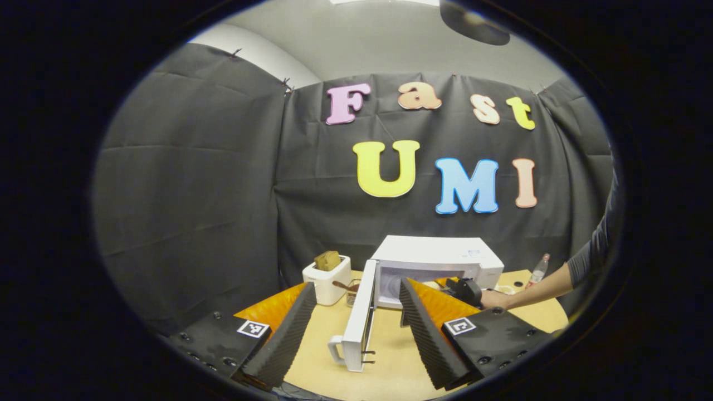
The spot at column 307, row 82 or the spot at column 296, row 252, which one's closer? It's the spot at column 296, row 252.
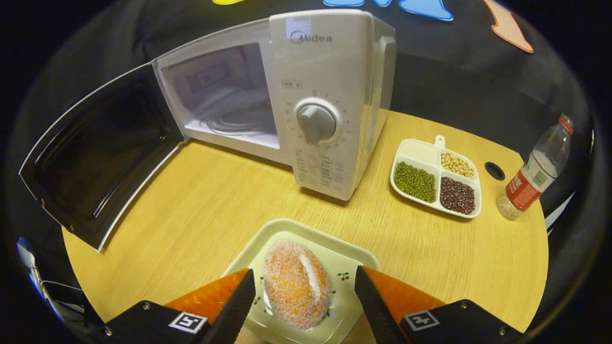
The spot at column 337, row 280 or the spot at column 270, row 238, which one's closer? It's the spot at column 337, row 280.
